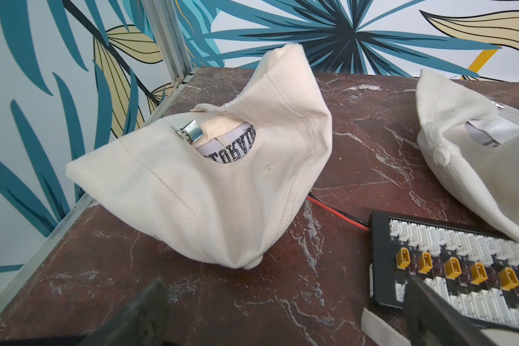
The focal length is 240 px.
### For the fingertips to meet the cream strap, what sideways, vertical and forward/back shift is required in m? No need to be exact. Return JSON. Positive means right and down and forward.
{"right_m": 0.06, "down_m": 0.09, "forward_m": 0.03}

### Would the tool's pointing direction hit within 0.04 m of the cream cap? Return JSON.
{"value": false}

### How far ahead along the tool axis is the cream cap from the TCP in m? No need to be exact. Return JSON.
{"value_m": 0.12}

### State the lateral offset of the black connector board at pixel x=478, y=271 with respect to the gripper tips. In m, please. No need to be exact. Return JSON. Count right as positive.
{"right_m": 0.13}

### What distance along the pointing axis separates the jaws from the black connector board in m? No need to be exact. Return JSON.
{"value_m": 0.05}

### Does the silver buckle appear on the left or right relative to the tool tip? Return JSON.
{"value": "left"}

